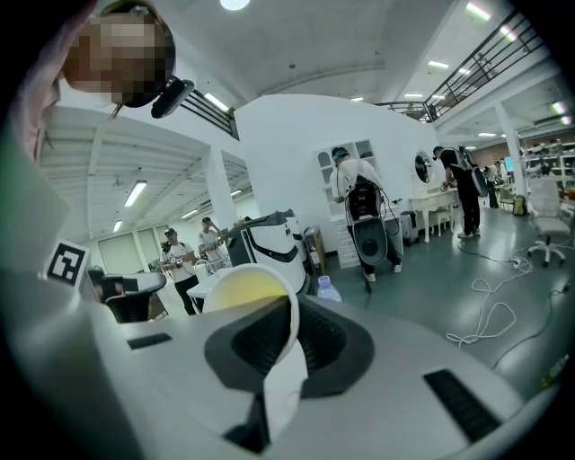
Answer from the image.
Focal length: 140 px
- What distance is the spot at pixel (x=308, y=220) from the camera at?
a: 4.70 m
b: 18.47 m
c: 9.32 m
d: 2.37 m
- d
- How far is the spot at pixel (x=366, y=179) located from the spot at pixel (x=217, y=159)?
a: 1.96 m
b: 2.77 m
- a
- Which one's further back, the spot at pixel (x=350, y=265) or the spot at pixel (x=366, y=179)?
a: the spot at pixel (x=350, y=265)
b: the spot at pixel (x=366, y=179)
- a
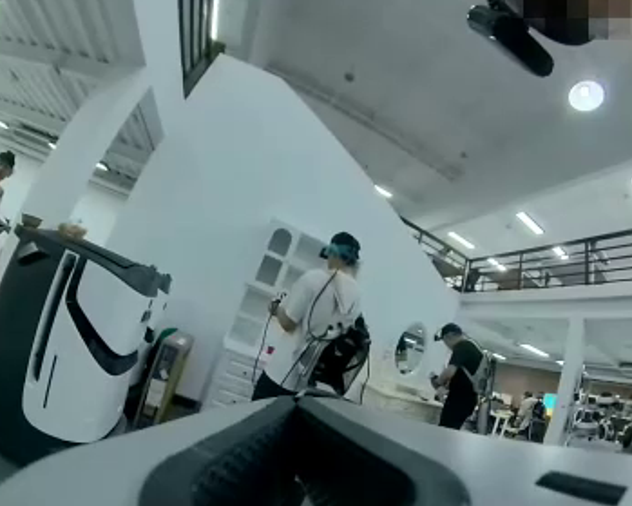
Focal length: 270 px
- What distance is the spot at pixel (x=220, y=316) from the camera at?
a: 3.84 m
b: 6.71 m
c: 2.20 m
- c
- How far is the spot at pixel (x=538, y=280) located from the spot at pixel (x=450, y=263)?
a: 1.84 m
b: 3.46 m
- a
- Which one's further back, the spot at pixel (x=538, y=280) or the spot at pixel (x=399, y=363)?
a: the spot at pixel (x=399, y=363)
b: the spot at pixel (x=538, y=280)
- b
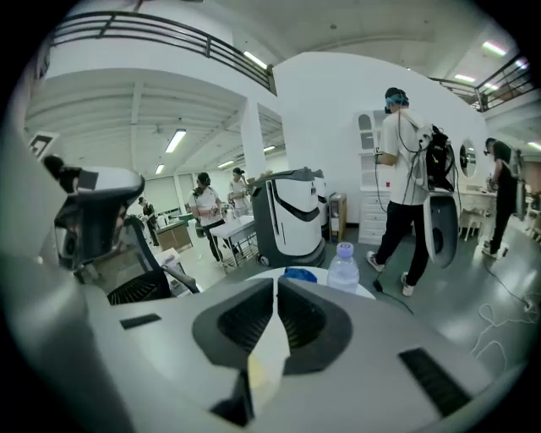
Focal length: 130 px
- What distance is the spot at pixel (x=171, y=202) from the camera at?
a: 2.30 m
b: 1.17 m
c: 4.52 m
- c
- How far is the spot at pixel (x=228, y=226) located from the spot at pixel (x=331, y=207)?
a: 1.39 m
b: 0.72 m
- a
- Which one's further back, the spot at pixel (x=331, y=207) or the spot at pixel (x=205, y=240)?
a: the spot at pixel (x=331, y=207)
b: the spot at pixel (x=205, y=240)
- b
